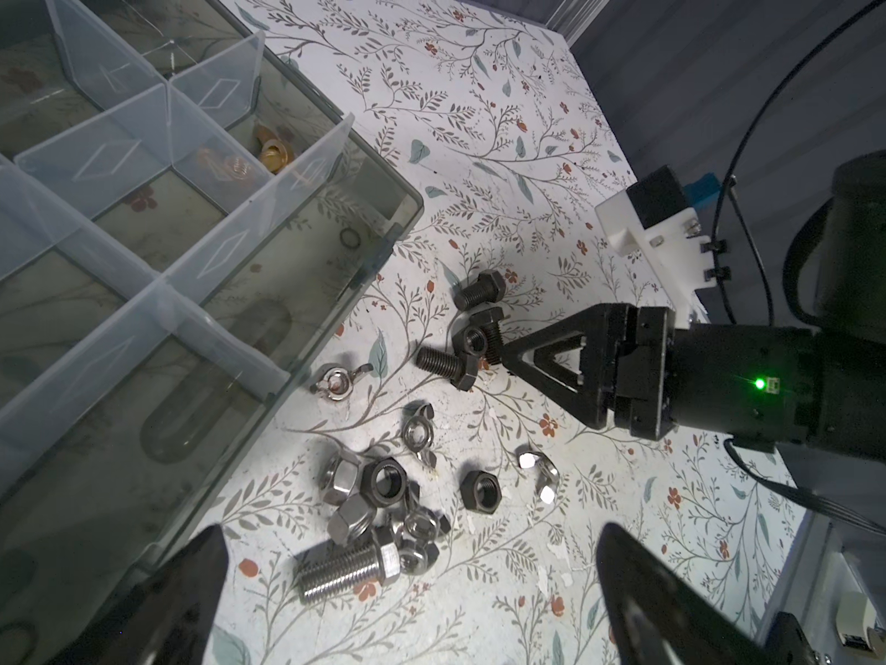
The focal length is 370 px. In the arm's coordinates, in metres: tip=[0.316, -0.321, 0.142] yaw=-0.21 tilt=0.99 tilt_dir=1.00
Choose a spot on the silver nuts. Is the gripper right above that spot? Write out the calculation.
Silver nuts: at (338, 486)
Where the gripper would land: (298, 529)
Offset right in the image ≈ 0.013 m
Offset up in the image ≈ 0.018 m
Image right, in the arm's axes = (cos(yaw), sin(yaw)) = (cos(-0.21), sin(-0.21)) = (0.978, -0.208)
Image up, in the arm's axes = (-sin(yaw), cos(yaw)) = (0.208, 0.978)
Move = offset right × image right + offset up × image up = 0.013 × (0.978, -0.208) + 0.018 × (0.208, 0.978) = (0.016, 0.015) m
Goal = tip + move = (0.316, -0.321) + (0.016, 0.015) = (0.332, -0.306) m
Length of the move = √(0.016² + 0.015²) = 0.022 m
Lined up (within 0.02 m)? 0.022 ≥ 0.02, so no
